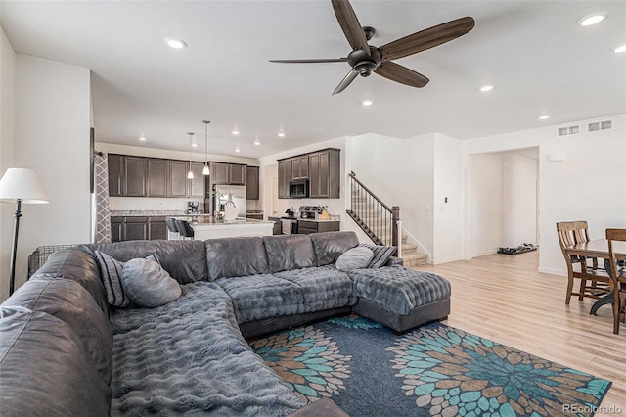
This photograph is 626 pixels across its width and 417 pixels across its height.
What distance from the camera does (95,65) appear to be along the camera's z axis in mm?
3211

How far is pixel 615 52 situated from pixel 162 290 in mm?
4621

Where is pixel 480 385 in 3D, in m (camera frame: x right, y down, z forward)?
(1.18, 1.25, 2.13)

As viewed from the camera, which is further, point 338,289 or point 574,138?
point 574,138

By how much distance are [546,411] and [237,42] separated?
11.7 feet

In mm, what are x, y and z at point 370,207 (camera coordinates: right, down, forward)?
(1379, -35, 7293)

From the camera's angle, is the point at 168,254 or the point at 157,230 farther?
the point at 157,230

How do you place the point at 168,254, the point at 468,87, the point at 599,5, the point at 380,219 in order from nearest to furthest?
1. the point at 599,5
2. the point at 168,254
3. the point at 468,87
4. the point at 380,219

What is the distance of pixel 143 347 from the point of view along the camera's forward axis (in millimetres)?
1688

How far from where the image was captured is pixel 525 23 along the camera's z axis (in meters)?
2.42

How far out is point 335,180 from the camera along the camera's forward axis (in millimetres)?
6723

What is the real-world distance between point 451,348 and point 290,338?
1.43 meters

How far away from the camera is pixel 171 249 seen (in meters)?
3.10

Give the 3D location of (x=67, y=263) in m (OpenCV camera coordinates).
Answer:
(-1.65, 0.37, 2.03)

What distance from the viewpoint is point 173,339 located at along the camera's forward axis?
5.82 ft

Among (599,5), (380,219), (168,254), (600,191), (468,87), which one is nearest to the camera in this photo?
(599,5)

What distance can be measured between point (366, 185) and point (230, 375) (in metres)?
6.94

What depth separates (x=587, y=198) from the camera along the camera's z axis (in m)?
5.11

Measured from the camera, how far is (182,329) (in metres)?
1.89

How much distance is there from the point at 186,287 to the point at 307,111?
315cm

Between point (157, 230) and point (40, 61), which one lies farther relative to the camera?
point (157, 230)

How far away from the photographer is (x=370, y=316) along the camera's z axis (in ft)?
10.3

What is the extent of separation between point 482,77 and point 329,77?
1.74m
